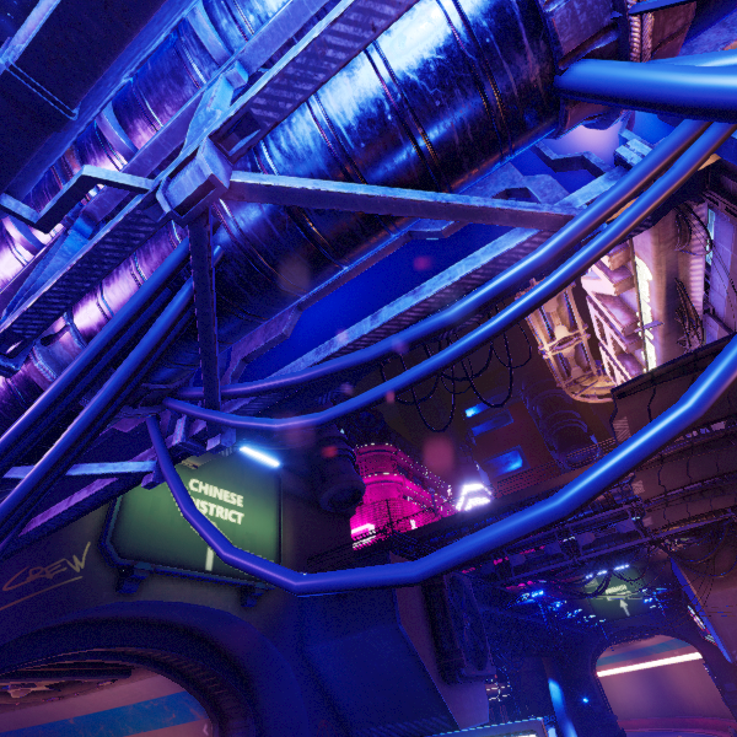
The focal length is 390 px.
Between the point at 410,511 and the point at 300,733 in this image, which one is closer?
the point at 300,733

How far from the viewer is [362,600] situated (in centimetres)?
1662

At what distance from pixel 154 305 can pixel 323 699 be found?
19957 mm

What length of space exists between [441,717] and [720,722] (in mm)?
66652

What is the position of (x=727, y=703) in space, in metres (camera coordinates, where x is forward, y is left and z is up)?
(39.11, -36.10, -33.62)

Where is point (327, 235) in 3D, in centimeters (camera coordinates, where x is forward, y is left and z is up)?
(304, 32, 103)

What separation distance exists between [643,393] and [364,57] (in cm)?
925

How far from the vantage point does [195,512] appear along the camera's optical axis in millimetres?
3530

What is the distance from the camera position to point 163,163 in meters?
4.73

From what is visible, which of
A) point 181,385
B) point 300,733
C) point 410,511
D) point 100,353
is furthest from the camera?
point 410,511

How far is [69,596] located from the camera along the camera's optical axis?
11106 millimetres

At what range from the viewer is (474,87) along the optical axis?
2462 millimetres

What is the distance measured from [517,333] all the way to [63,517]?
8239cm

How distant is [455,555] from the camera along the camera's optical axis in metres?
2.09

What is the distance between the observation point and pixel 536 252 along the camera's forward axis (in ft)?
8.71

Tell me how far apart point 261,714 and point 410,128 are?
22.0 m

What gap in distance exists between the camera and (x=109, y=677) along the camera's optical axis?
15.7 metres

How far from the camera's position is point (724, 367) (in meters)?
1.85

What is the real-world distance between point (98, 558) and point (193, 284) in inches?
528

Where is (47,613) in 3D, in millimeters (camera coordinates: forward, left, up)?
(10535, 8613, -6579)

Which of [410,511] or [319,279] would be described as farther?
[410,511]

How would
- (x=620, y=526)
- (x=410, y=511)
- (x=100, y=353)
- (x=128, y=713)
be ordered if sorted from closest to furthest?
(x=100, y=353) < (x=128, y=713) < (x=620, y=526) < (x=410, y=511)

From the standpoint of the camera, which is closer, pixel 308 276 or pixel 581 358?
pixel 308 276
